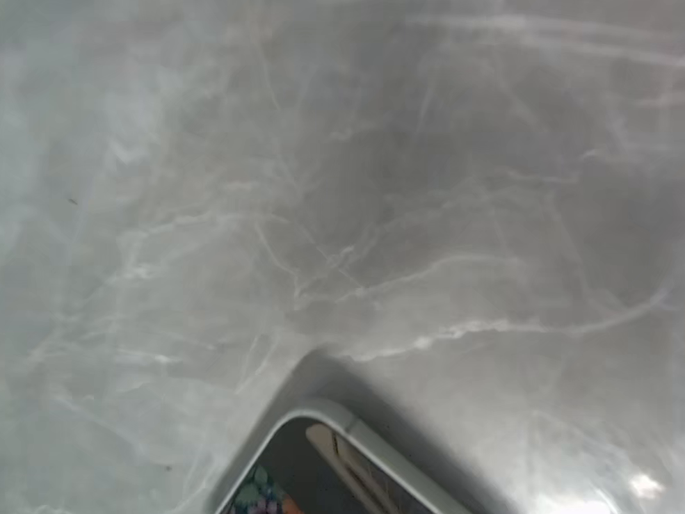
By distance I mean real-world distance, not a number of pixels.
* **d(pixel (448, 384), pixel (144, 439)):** 9.6 cm
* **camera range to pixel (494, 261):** 10.7 cm
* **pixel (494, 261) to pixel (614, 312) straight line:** 3.1 cm
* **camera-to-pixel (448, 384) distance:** 11.7 cm
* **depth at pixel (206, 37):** 13.1 cm
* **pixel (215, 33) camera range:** 12.9 cm
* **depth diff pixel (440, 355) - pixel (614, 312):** 2.0 cm
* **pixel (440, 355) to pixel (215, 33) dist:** 9.3 cm
